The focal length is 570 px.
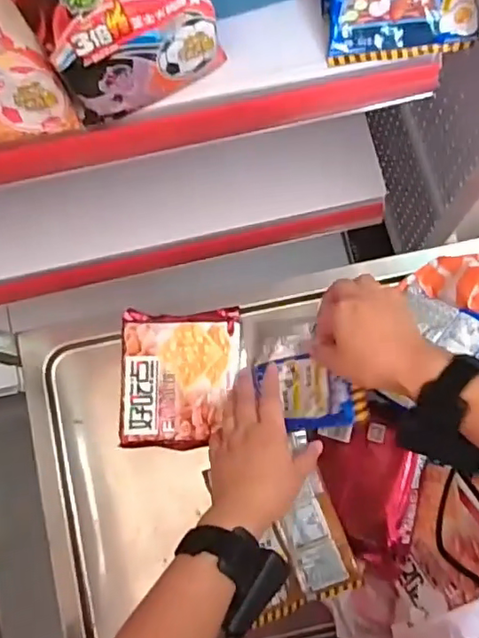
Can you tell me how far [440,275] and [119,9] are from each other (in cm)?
36.9

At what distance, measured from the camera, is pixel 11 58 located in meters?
0.434

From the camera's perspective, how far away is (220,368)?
0.585 m

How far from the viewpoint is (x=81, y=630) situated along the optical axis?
0.575m

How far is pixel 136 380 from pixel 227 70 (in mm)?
303

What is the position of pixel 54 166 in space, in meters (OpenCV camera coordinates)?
(-0.258, -0.214, 0.860)

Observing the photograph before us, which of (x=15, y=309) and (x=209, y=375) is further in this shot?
(x=15, y=309)

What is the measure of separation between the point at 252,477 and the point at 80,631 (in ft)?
0.908

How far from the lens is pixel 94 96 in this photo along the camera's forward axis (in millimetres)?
455

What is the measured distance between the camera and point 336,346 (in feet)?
1.494

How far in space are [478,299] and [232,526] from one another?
0.321 meters

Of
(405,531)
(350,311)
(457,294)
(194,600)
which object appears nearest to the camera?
(194,600)

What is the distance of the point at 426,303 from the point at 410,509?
0.651 ft

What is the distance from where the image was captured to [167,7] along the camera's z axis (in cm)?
41.8

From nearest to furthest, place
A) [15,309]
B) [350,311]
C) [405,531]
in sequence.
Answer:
[350,311] < [405,531] < [15,309]

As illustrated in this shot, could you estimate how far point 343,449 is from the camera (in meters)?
0.543

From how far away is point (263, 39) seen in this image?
1.657ft

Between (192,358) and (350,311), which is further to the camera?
(192,358)

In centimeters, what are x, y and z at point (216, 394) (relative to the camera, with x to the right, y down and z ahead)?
(-2.1, 7.8, 58.0)

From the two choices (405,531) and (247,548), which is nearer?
(247,548)

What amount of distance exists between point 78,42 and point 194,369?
30.0 centimetres

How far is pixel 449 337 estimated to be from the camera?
528 mm

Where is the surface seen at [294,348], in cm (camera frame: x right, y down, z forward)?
(5.3, 2.9, 53.8)
